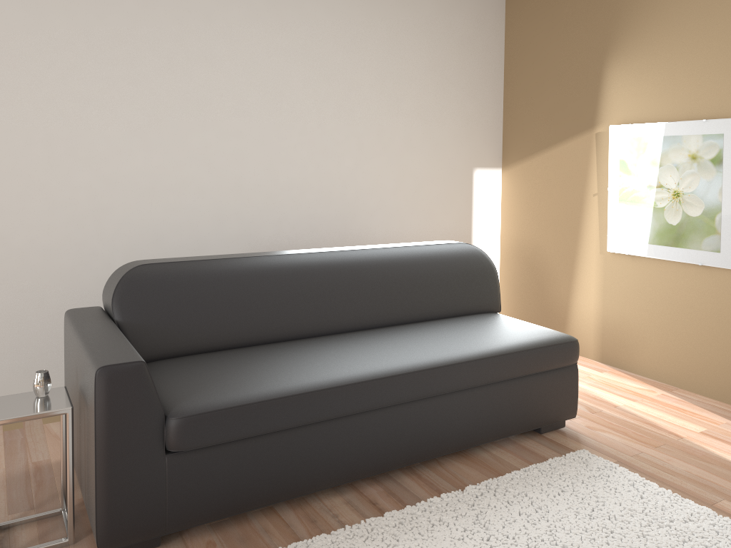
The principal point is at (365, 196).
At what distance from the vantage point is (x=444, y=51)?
15.1ft

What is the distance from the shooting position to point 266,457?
2.24 meters

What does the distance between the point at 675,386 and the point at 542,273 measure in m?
1.17

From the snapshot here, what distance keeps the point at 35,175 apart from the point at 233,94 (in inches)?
46.1

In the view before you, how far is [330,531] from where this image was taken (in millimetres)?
2199

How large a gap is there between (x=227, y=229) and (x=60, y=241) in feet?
3.00

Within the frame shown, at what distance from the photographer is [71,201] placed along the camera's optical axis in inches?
132

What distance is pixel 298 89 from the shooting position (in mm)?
4006

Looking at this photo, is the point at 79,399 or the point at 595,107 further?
the point at 595,107

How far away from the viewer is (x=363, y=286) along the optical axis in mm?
3154

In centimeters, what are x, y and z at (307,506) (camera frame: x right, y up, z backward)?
(-22, -117, -236)

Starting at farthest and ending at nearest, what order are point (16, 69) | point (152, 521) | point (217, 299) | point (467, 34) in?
point (467, 34), point (16, 69), point (217, 299), point (152, 521)

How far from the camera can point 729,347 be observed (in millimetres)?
3434

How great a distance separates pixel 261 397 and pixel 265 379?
0.47ft

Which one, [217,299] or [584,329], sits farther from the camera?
[584,329]

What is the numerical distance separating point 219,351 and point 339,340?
54 centimetres

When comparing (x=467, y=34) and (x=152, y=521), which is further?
(x=467, y=34)

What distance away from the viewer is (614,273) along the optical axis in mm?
4063

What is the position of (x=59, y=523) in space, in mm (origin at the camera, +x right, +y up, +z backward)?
(-1086, -1162, -2231)

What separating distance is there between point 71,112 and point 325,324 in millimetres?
1769

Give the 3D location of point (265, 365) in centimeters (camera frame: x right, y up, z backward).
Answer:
(-40, -68, -251)

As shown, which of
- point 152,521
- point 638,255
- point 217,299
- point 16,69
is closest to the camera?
point 152,521

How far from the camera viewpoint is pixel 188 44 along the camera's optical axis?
3634 millimetres
